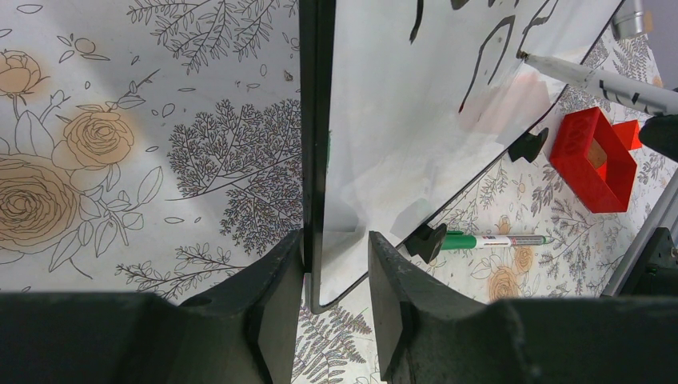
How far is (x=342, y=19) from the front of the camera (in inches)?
2.73

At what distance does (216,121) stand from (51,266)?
0.330ft

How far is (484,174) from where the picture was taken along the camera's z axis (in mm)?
298

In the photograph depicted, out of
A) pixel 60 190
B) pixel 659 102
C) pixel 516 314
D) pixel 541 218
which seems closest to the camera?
pixel 516 314

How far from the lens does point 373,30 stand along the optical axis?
7.8 cm

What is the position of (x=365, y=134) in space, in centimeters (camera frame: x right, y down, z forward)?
(0.8, -1.8, 10.3)

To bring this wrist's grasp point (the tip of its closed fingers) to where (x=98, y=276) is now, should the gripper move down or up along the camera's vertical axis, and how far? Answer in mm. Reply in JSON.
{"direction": "down", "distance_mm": 18}

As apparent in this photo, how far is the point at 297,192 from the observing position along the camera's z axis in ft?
0.687

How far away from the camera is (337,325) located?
215 millimetres

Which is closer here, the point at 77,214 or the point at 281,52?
the point at 77,214

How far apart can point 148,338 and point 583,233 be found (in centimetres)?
44.4

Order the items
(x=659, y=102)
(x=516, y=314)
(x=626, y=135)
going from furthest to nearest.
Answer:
(x=626, y=135) > (x=659, y=102) > (x=516, y=314)

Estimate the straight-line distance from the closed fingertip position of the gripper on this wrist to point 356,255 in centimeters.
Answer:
2.2

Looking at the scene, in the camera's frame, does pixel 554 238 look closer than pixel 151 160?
No

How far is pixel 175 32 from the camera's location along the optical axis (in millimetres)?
181

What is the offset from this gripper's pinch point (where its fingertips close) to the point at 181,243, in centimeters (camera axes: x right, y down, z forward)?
(-7.9, 0.6, 2.5)

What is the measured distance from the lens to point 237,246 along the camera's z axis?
18.9cm

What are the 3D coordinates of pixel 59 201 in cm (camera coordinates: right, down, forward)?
(-12.5, 0.2, 15.1)

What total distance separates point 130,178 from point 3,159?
1.82 inches

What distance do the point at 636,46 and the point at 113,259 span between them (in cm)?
66.6

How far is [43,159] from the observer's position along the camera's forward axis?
150 millimetres

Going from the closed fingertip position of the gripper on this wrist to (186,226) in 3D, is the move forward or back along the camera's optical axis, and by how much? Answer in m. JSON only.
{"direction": "forward", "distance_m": 0.027}

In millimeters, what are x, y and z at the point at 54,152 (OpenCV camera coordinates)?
(-128, -19, 152)

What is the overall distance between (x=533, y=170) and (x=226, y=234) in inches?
11.64

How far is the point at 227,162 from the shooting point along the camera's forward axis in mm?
189

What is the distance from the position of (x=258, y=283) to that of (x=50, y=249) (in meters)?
0.123
